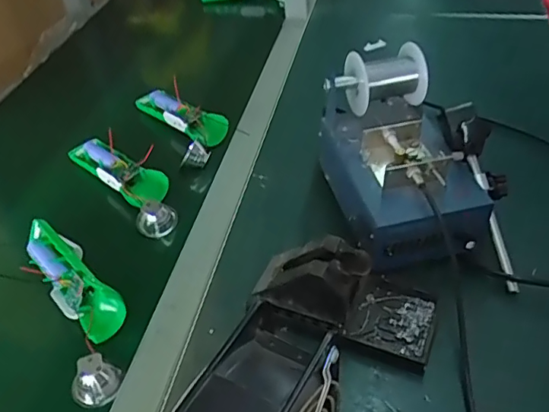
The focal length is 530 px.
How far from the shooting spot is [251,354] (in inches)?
12.07

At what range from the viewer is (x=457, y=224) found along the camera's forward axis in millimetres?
466

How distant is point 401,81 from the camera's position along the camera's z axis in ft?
1.68

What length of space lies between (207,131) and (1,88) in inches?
11.53

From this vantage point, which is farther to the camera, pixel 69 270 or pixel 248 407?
pixel 69 270

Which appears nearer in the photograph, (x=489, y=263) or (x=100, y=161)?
(x=489, y=263)

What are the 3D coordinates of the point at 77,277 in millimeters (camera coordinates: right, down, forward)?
(-174, 63, 469)

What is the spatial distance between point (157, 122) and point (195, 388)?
45.3cm

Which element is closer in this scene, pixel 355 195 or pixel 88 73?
pixel 355 195

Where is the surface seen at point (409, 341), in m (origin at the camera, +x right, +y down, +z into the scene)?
(0.112, 0.113, 0.442)

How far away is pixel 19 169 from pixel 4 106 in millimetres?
86

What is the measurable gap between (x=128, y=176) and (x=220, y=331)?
0.701ft

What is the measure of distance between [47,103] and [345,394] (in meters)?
0.60

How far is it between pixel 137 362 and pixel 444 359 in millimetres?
259

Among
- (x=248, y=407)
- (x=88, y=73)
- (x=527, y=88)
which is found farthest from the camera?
(x=88, y=73)

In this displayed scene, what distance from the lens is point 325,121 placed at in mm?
535

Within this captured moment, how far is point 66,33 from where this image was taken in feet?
2.57

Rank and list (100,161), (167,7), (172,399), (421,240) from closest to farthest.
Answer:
(172,399) → (421,240) → (100,161) → (167,7)

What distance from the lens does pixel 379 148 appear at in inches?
20.11

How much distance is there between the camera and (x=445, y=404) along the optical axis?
413 mm

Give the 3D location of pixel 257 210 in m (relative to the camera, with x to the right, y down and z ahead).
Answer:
(-0.019, 0.005, 0.590)

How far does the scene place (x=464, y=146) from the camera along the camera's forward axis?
470 mm

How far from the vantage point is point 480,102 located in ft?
2.29
